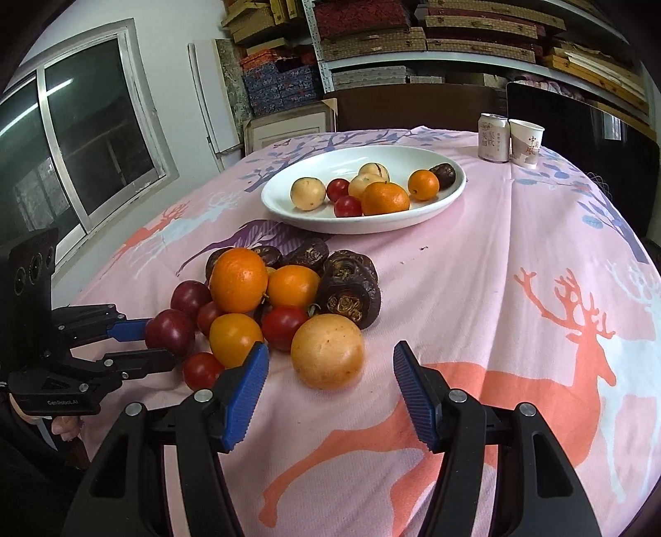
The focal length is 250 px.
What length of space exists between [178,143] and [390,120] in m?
1.163

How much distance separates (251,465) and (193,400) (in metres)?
0.067

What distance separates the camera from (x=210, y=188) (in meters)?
0.493

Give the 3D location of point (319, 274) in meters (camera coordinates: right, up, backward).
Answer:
(-0.010, 0.005, -0.196)

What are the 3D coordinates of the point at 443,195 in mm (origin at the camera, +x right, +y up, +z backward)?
(127, 99, -261)

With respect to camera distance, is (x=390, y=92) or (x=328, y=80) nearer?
(x=390, y=92)

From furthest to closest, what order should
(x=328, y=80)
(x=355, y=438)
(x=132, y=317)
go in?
(x=328, y=80), (x=132, y=317), (x=355, y=438)

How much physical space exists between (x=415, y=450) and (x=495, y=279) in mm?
139

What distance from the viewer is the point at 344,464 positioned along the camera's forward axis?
0.330 ft

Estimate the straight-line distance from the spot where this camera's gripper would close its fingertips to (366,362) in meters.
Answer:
0.027

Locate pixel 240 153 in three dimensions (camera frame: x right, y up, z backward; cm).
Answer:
(-62.2, 86.6, -149.3)

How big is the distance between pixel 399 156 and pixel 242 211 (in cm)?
26.0

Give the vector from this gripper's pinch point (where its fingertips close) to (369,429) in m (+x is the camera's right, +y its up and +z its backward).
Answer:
(0.018, -0.038, 0.017)

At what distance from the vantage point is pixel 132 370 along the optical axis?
118mm

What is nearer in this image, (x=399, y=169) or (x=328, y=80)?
(x=399, y=169)

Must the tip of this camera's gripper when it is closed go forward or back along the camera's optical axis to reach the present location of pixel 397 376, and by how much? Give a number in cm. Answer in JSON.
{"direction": "back", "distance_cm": 1.8}

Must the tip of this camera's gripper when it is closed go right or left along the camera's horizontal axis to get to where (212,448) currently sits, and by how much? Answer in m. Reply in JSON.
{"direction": "left", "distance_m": 0.035}

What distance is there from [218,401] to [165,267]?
0.285m

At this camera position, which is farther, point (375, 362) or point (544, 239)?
point (544, 239)

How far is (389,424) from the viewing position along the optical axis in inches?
4.43

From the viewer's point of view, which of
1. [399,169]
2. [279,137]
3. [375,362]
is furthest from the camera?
[279,137]

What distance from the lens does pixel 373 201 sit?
0.217 m

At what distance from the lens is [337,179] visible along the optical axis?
0.282m

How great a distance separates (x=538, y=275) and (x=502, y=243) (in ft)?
0.168

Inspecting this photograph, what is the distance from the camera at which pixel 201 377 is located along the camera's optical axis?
0.136 metres

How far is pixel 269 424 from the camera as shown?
124 mm

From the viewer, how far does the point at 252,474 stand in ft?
0.328
